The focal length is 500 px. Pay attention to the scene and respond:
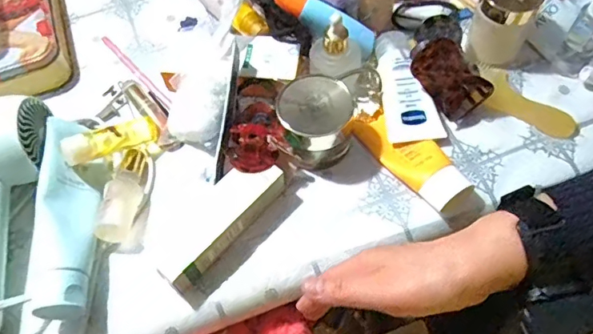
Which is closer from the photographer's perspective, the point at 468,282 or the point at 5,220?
the point at 468,282

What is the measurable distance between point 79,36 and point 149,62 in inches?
3.80

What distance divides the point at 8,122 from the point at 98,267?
138 millimetres

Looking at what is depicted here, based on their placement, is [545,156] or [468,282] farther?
[545,156]

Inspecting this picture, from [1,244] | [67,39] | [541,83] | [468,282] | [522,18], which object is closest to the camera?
[468,282]

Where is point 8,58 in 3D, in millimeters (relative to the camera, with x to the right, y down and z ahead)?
(-273, -103, 483)

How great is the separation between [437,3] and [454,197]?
0.241 m

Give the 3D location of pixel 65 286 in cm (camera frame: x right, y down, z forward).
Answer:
(-17.0, 8.8, 37.3)

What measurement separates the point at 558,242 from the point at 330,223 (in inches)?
7.34

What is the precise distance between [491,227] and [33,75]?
44.2cm

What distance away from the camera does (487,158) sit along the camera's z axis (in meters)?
0.457

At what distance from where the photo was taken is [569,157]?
45.4 centimetres

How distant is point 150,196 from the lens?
1.494 feet

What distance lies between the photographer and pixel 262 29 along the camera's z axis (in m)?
0.519

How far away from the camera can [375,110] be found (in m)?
0.481

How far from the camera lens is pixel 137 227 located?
0.442 m

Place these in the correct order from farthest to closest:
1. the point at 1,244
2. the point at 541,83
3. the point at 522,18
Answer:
the point at 541,83 → the point at 522,18 → the point at 1,244

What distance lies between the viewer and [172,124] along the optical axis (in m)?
0.448

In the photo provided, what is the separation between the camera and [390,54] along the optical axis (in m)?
0.486

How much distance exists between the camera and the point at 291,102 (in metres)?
0.430

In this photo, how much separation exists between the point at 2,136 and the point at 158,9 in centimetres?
24.3

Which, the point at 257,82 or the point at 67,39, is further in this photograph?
the point at 67,39

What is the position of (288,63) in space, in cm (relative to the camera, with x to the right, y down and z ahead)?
(-0.8, -10.0, 49.1)
